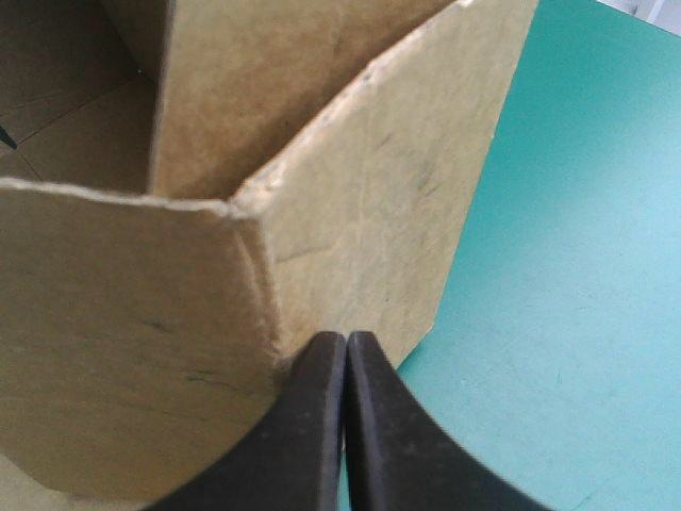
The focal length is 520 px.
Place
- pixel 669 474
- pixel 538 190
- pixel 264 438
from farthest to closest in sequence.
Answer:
pixel 538 190, pixel 669 474, pixel 264 438

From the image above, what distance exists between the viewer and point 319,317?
0.393 ft

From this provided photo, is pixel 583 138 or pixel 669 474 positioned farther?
pixel 583 138

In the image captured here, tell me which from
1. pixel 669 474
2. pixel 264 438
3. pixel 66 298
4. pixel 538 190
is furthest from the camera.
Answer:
pixel 538 190

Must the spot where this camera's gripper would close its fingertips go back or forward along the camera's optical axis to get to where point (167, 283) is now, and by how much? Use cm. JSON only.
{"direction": "back", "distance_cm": 2.8}

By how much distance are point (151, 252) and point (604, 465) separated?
23.1 cm

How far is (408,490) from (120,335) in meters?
0.074

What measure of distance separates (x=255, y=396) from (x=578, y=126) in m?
0.345

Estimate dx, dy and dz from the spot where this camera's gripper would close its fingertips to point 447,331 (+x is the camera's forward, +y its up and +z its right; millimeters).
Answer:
(154, -21, 55)

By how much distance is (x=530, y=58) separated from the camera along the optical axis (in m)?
0.437

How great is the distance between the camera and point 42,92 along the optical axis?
32.2 cm

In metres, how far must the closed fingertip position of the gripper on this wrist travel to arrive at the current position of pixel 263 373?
0.021

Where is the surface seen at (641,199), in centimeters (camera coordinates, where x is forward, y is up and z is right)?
(33.9, 2.0, 19.2)

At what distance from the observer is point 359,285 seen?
0.139 meters

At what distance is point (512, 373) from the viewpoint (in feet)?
0.860

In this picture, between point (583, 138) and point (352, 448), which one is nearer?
point (352, 448)

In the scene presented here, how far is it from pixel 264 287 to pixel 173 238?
0.018 m

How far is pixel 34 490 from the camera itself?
227mm

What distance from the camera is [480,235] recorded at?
1.036 ft

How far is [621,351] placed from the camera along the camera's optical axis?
27.1cm

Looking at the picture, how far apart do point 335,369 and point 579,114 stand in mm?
360

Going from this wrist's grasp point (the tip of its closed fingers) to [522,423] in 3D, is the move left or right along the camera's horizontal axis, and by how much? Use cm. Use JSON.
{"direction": "right", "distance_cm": 8.4}

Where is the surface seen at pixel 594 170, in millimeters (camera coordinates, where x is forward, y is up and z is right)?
(354, 40, 170)

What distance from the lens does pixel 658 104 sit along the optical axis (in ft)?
1.316

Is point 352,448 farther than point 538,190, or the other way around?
point 538,190

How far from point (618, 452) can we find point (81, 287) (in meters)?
0.239

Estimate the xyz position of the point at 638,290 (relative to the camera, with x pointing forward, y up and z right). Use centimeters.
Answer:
(29.5, -3.3, 16.6)
